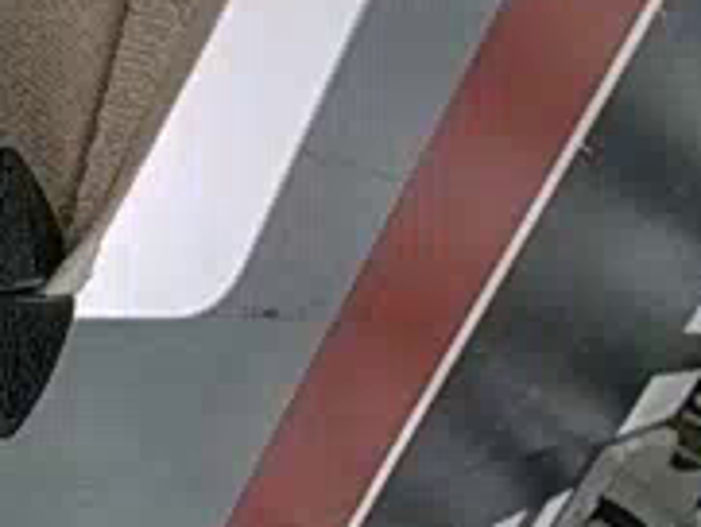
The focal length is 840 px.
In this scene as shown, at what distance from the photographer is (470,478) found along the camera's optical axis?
4145mm

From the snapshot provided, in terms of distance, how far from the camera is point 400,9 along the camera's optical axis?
6.041ft

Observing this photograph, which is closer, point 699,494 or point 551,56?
point 551,56

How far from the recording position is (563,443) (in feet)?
17.128

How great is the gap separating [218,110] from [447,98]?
1766 mm

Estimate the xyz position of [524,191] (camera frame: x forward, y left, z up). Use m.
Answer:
(2.845, -0.588, 0.241)

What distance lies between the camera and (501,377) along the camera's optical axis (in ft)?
12.084

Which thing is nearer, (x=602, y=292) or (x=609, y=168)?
(x=609, y=168)

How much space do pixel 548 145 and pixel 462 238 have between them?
444mm

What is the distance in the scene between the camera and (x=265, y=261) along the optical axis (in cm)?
196.2

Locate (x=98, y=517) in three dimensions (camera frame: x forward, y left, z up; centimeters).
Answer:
(201.9, 61.0, -61.5)

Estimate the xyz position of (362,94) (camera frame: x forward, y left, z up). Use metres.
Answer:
(1.896, -0.026, 0.377)

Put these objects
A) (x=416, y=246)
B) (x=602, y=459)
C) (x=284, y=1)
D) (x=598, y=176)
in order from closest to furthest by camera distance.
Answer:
1. (x=284, y=1)
2. (x=416, y=246)
3. (x=598, y=176)
4. (x=602, y=459)

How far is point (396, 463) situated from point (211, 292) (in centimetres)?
284.6

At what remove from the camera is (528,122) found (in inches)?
101.58

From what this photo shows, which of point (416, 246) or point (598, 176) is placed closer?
point (416, 246)

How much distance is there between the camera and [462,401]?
11.401ft

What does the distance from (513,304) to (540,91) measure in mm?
1041

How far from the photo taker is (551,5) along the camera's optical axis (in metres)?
2.315

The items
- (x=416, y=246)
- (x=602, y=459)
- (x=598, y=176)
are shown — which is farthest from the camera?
(x=602, y=459)

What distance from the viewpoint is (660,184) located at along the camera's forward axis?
3.912 meters

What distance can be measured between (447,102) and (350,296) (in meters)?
0.589

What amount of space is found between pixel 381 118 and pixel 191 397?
2.656 feet
